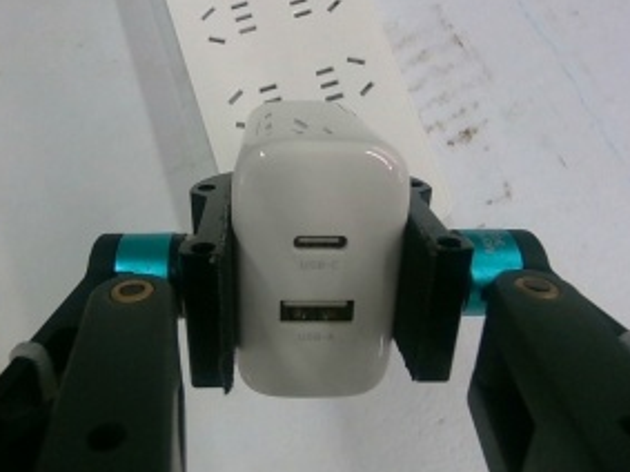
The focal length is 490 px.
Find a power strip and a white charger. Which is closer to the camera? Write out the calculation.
Power strip: pixel (281, 38), depth ≈ 20.9 cm
White charger: pixel (321, 190), depth ≈ 8.5 cm
Compare the depths: 8.5 < 20.9
Closer to the camera: white charger
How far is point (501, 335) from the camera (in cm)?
7.0
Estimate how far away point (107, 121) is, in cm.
23.6
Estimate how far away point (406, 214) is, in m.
0.090
